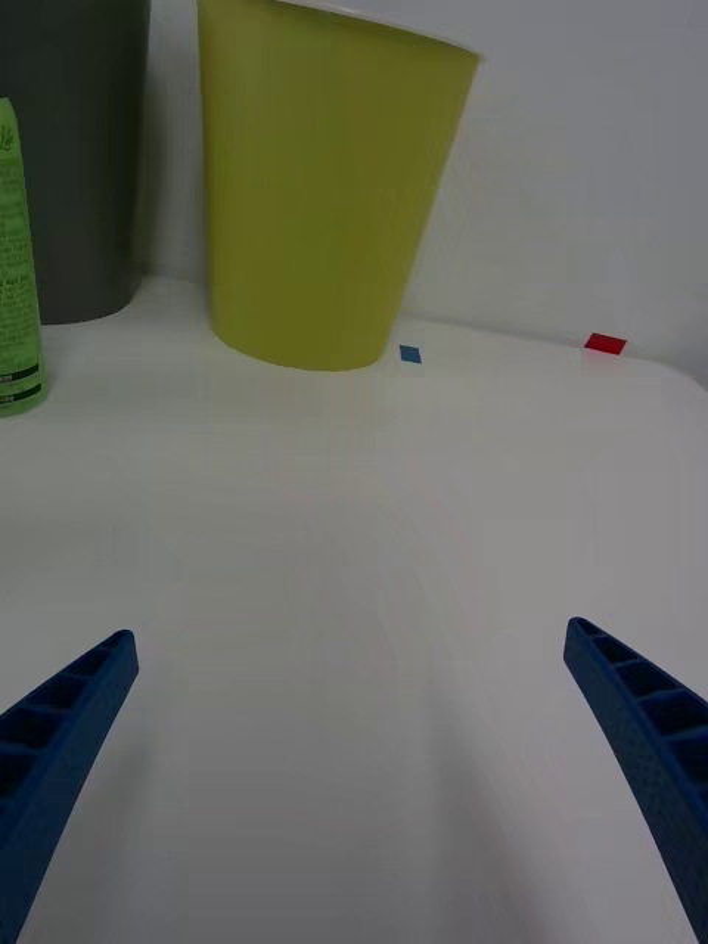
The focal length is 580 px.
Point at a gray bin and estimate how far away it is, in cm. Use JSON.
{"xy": [75, 162], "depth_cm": 39.2}
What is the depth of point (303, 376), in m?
0.45
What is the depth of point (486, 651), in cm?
25.7
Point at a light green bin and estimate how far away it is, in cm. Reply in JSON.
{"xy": [326, 193], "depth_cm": 38.4}
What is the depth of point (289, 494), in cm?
32.5
